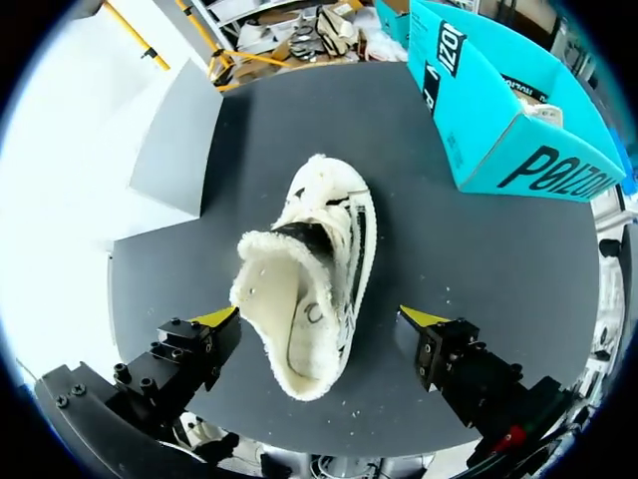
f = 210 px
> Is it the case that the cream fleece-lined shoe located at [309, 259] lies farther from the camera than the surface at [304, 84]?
Nope.
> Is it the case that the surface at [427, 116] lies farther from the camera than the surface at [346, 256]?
Yep.
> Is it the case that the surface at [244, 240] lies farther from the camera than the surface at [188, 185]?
Nope.
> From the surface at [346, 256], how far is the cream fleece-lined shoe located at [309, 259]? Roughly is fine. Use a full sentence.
Measured in 3D, the distance from the surface at [346, 256] to the cream fleece-lined shoe located at [309, 259] is 6 cm.
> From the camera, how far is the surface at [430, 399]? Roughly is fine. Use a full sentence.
The depth of the surface at [430, 399] is 18 cm.
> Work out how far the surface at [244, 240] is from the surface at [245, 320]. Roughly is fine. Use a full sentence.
The surface at [244, 240] and the surface at [245, 320] are 18 cm apart.
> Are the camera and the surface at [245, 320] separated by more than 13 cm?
Yep.
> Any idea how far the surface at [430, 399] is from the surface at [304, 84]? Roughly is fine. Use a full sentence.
The Euclidean distance from the surface at [430, 399] to the surface at [304, 84] measures 53 cm.
